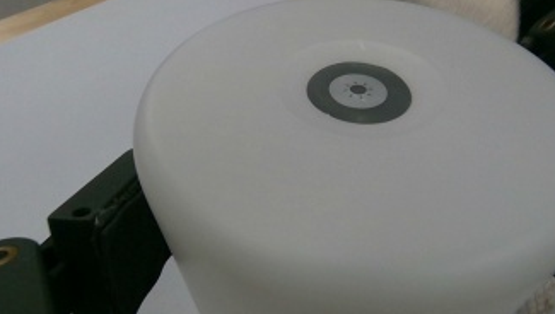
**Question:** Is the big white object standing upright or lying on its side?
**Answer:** It is standing upright.

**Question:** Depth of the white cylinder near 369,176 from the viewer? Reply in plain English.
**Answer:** 6 cm from the camera.

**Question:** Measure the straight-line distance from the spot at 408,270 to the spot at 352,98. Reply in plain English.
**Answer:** approx 3 cm

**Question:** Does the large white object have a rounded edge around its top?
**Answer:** Yes, it does.

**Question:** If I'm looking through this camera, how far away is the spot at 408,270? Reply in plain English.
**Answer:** Close to 5 cm.

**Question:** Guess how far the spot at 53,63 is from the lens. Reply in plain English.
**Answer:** I'd estimate 31 cm.

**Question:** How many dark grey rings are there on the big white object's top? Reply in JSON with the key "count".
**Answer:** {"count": 1}

